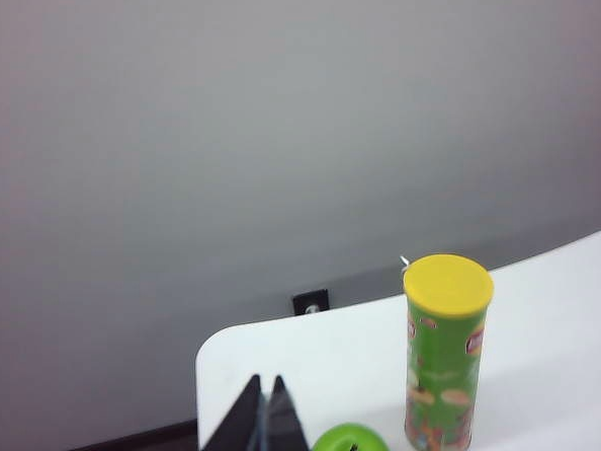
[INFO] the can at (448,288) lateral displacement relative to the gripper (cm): right 12
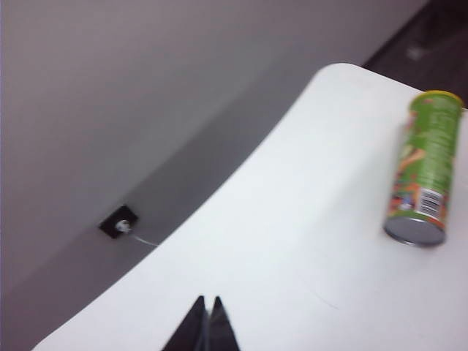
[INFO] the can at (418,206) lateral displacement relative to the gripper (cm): right 21
